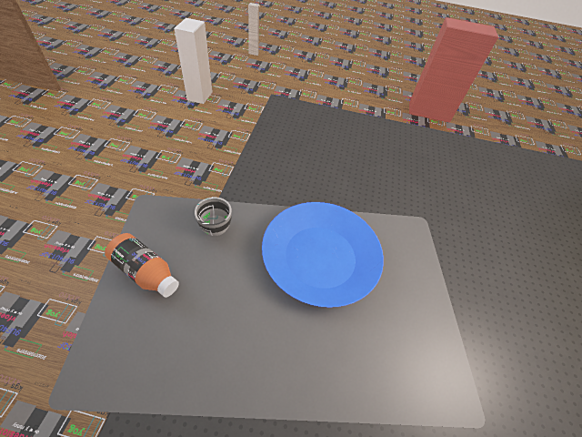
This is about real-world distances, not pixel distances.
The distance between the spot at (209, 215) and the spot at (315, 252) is 8 inches.
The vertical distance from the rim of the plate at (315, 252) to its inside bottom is 1 inch.
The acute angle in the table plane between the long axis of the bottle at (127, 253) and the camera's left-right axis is 36°.
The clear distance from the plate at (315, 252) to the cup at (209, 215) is 3 inches.
